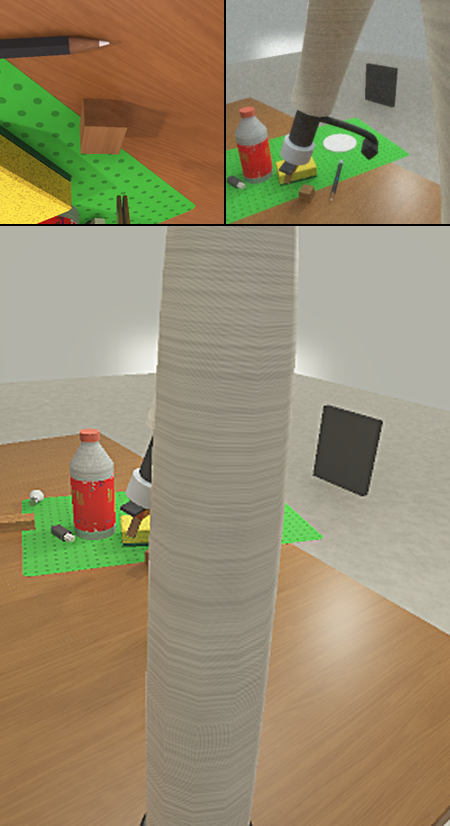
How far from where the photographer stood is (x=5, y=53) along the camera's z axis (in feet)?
0.401

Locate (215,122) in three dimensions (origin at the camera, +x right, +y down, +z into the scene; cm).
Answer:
(7.7, 0.8, 19.2)

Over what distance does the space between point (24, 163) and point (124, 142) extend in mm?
72

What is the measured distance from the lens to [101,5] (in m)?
0.123

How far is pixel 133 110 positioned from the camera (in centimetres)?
17.3

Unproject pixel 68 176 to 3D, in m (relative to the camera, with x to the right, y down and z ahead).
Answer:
(-0.035, 0.053, 0.210)

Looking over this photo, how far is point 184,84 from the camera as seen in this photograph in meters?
0.163

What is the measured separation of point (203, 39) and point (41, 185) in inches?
5.38

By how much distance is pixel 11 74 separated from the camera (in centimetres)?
14.2

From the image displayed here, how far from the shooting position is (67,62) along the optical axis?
0.141 m

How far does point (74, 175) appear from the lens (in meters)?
0.216

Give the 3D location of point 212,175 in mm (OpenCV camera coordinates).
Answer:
(95, 61, 245)

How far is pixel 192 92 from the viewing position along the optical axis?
169mm

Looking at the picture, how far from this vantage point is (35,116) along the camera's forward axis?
0.542 feet
